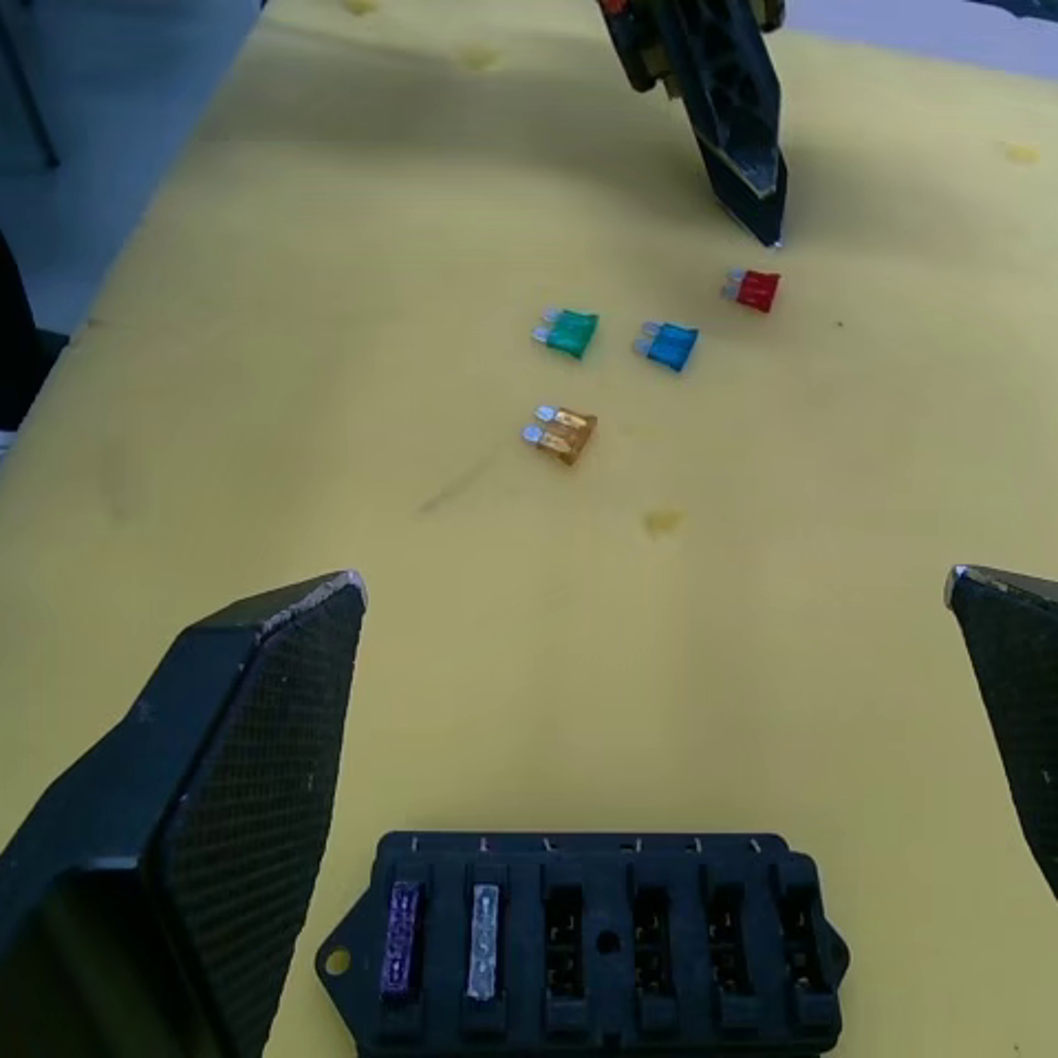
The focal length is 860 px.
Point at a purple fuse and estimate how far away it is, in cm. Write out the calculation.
Pixel: (402, 913)
Opposite edges: (395, 999), (406, 883)
Apparent size = sqrt((406 - 395)^2 + (999 - 883)^2) = 117 px
Actual size ≈ 2.0 cm
Depth = focal length * actual size / apparent size = 860 * 2.0 / 117 = 14.7 cm
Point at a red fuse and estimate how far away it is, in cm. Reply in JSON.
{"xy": [750, 287], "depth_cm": 31.8}
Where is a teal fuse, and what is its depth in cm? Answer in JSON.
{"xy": [569, 331], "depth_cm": 29.3}
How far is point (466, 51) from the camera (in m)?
0.38
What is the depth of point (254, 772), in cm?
7.0
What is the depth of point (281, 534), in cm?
23.7
